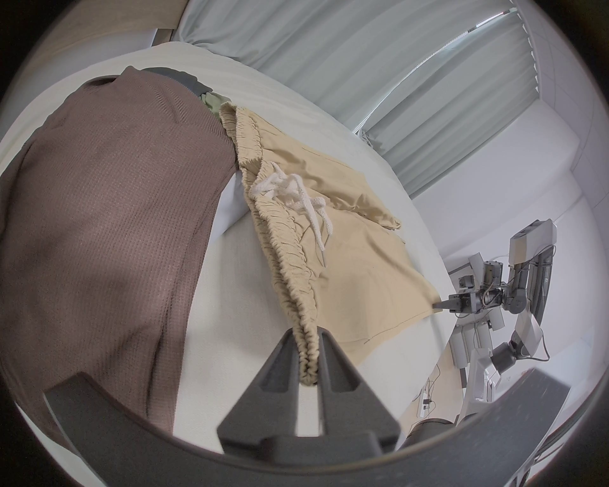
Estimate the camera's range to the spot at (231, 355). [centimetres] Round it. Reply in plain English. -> The z-distance from the camera to the spot at (231, 355) is 11 cm.
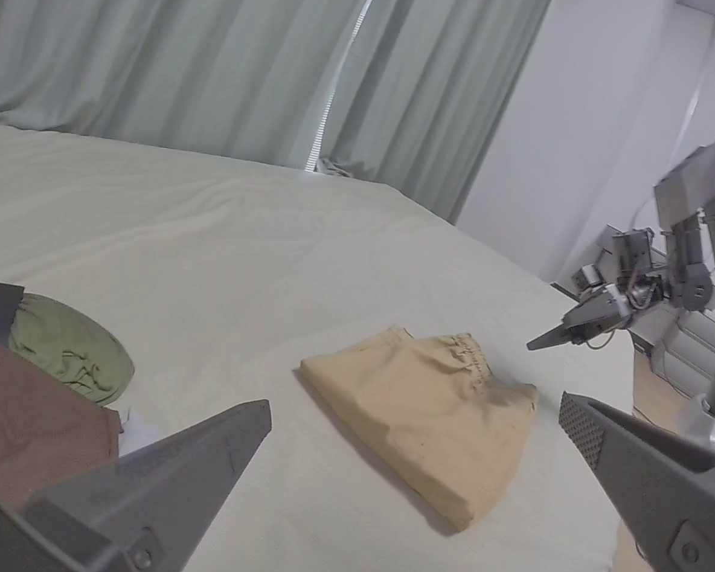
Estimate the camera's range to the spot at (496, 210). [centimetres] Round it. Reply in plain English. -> The z-distance from the camera to the spot at (496, 210) is 212 cm.
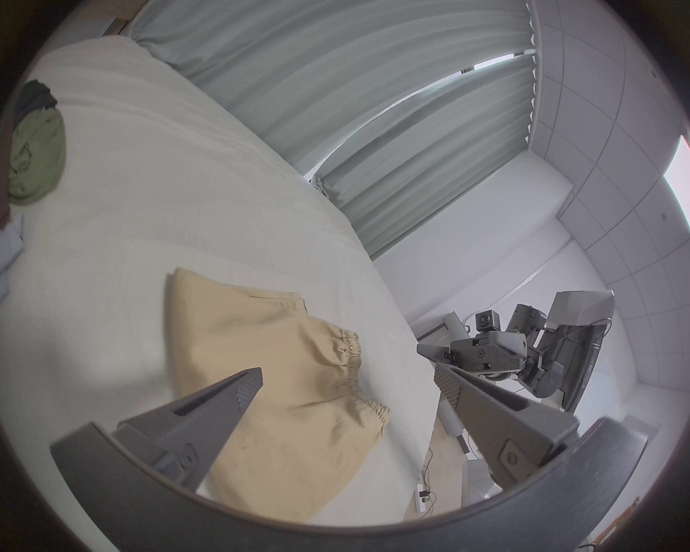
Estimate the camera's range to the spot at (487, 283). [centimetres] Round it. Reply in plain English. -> The z-distance from the camera to the spot at (487, 283) is 199 cm.
